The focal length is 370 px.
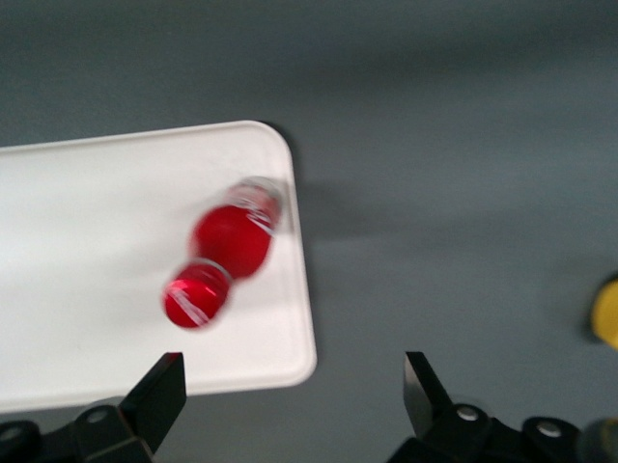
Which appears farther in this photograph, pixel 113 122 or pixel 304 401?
pixel 304 401

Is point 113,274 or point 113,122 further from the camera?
point 113,274

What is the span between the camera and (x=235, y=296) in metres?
0.362

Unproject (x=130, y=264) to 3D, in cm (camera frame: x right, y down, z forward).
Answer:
(-17.3, 3.1, 35.0)

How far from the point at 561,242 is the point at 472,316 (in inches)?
4.36

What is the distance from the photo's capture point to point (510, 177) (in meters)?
0.336

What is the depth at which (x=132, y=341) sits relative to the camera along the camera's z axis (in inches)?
14.77

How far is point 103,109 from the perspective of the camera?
308 millimetres

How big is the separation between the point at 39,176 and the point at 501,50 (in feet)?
1.340

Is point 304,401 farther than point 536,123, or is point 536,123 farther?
point 304,401

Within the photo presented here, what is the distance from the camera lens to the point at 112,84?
303 millimetres

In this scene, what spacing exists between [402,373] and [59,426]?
0.383m

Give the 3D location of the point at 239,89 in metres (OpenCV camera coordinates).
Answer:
(-0.061, -0.118, 0.307)

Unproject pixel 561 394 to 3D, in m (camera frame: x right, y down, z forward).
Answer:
(0.277, 0.182, 0.412)

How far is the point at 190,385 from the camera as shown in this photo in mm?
392

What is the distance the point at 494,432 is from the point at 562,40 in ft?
1.103

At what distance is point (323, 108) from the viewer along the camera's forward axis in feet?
1.028

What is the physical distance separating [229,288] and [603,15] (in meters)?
0.361

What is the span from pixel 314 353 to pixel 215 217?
0.213 meters

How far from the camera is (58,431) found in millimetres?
100

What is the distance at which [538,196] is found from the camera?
342 millimetres
